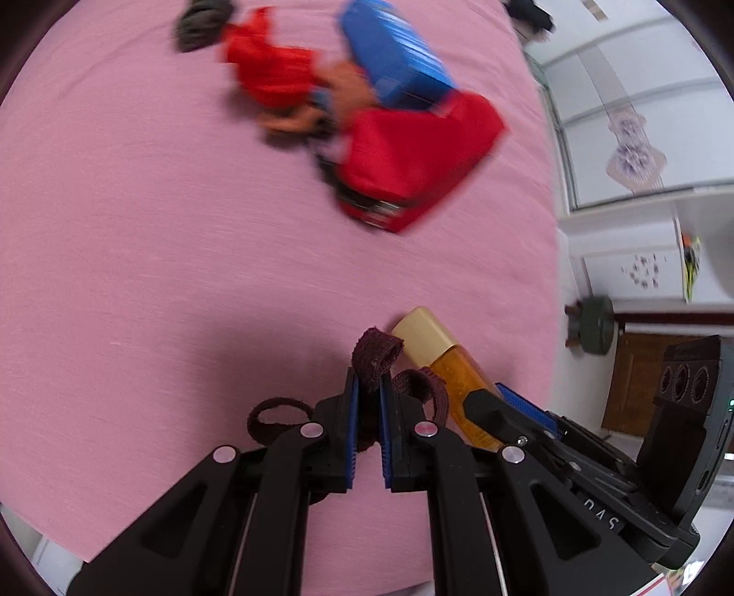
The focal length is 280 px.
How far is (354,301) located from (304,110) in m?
0.140

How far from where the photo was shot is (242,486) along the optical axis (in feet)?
0.202

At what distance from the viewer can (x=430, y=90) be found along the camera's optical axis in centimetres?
15.6

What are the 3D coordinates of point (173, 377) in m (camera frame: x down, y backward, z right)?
(0.047, -0.148, -0.126)

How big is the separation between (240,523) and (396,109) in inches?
9.78

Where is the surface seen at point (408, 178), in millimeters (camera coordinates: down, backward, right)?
(-79, -161, 26)

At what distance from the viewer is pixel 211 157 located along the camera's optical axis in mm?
155

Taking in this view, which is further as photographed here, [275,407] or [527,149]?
[527,149]

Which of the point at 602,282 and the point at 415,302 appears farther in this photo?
the point at 602,282

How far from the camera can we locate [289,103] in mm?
148

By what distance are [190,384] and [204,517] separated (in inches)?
5.30

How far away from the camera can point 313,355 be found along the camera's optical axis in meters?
0.185

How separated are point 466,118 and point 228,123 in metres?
0.174

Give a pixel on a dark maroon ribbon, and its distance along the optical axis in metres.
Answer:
[375,357], 0.110 metres

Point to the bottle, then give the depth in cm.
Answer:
(454,368), 17.4 cm

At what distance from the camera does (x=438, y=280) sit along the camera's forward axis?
227mm

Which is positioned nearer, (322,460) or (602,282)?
(322,460)

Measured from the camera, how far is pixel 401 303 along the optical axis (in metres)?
0.212

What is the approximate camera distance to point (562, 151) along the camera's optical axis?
45.26 inches

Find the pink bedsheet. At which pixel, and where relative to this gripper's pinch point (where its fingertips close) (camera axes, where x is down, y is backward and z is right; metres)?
(159, 230), offset (-0.084, -0.013, -0.135)
